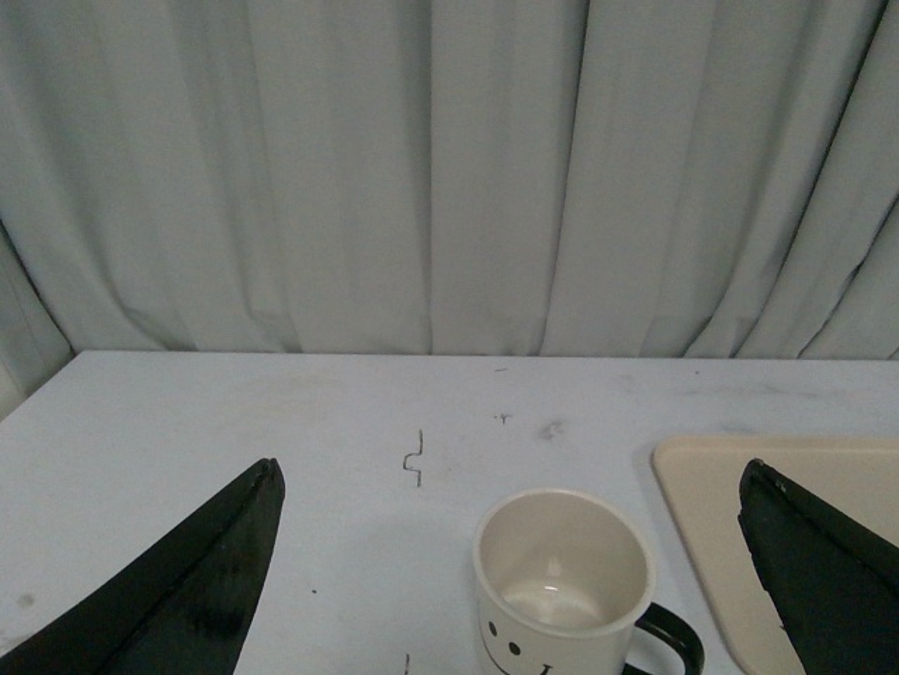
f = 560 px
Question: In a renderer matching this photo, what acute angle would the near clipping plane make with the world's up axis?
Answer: 30 degrees.

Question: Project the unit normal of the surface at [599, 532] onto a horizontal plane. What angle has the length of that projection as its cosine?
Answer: 3 degrees.

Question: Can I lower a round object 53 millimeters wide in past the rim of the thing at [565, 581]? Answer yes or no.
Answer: Yes.

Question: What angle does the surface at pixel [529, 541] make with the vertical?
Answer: 2 degrees.

